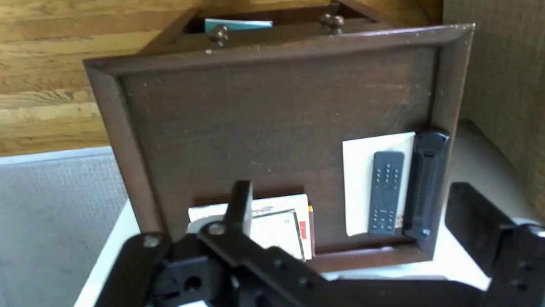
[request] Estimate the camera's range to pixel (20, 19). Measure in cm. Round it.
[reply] 110
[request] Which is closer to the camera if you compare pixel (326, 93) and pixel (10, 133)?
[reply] pixel (326, 93)
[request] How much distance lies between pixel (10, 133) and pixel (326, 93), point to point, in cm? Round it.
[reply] 125
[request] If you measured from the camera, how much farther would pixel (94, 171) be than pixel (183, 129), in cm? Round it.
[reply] 81
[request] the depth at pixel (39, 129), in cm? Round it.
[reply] 128
